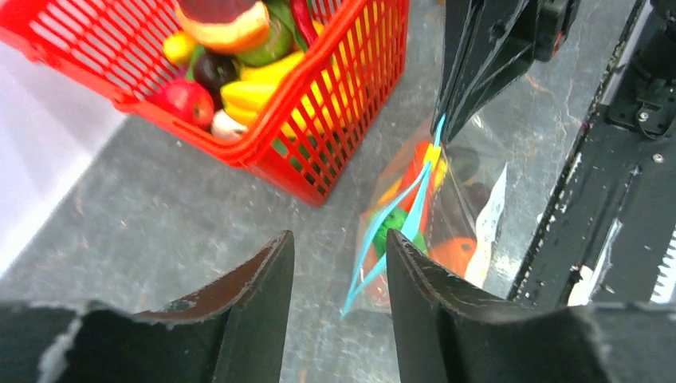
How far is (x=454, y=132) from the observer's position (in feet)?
0.781

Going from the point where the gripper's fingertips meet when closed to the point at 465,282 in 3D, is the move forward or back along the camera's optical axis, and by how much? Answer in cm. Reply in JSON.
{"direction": "back", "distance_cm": 5.9}

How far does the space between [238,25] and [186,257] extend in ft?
1.088

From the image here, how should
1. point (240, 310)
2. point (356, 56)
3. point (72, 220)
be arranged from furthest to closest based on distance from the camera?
point (72, 220) → point (356, 56) → point (240, 310)

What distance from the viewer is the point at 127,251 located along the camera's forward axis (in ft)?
1.760

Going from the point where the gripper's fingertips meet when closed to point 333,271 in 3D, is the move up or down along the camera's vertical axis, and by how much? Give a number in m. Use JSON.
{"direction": "down", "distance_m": 0.084}

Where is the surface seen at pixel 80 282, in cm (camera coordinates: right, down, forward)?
(-41.5, 14.1, 53.8)

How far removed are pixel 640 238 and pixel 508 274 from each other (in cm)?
14.5

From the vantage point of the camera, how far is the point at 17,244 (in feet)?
1.949

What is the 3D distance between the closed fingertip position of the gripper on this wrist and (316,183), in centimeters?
27.8

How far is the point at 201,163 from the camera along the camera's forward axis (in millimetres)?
564

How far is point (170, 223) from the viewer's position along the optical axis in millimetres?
536

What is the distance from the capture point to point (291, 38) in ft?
1.588

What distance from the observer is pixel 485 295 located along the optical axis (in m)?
0.081

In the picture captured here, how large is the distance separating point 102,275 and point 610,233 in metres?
0.697

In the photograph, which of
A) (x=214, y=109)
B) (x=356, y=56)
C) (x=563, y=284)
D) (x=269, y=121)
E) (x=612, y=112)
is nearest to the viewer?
(x=269, y=121)

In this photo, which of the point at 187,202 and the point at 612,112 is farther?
the point at 187,202

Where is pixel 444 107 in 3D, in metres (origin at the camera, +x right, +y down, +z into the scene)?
(0.066, -0.056, 0.226)

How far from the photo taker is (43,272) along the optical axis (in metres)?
0.563

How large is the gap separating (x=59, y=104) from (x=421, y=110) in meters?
0.596

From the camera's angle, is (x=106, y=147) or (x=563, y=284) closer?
(x=563, y=284)

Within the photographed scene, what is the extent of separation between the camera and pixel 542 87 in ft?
1.541

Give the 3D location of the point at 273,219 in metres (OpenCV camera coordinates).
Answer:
(-0.100, 0.038, 0.495)

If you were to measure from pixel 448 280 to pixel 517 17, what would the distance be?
0.538 feet

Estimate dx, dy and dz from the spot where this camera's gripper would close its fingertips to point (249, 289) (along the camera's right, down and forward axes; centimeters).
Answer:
(-2.1, 0.5, -6.5)

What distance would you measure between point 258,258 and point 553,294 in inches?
15.20

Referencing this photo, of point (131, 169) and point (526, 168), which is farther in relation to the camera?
point (131, 169)
